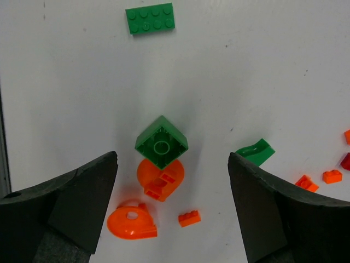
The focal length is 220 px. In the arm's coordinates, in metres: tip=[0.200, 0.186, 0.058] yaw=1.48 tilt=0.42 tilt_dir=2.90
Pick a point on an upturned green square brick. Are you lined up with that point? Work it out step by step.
Upturned green square brick: at (161, 141)
Spot straight below the gripper: (170, 137)
Error right in the picture ≈ -0.008 m
Error up in the picture ≈ -0.002 m
Picture right, in the arm's axes = (cos(yaw), sin(yaw)) = (cos(1.48), sin(1.48)) = (0.091, 0.996)
Picture up, in the arm's axes = (-sin(yaw), cos(yaw)) = (-0.996, 0.091)
Move = error right × picture right + error up × picture up = -0.008 × (0.091, 0.996) + (-0.002) × (-0.996, 0.091) = (0.001, -0.008) m
New position = tip + move = (0.200, 0.186) + (0.001, -0.008) = (0.201, 0.178) m
Length of the move = √(0.001² + (-0.008)²) = 0.008 m
Lined up (within 0.02 m)? 0.008 < 0.02, so yes
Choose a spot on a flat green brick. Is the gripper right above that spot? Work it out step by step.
Flat green brick: at (150, 18)
Spot straight below the gripper: (170, 137)
Error right in the picture ≈ -0.012 m
Error up in the picture ≈ 0.087 m
Picture right, in the arm's axes = (cos(yaw), sin(yaw)) = (cos(1.48), sin(1.48)) = (0.091, 0.996)
Picture up, in the arm's axes = (-sin(yaw), cos(yaw)) = (-0.996, 0.091)
Move = error right × picture right + error up × picture up = -0.012 × (0.091, 0.996) + 0.087 × (-0.996, 0.091) = (-0.088, -0.004) m
New position = tip + move = (0.200, 0.186) + (-0.088, -0.004) = (0.112, 0.182) m
Length of the move = √((-0.088)² + (-0.004)²) = 0.088 m
Lined up (within 0.02 m)? 0.088 ≥ 0.02, so no
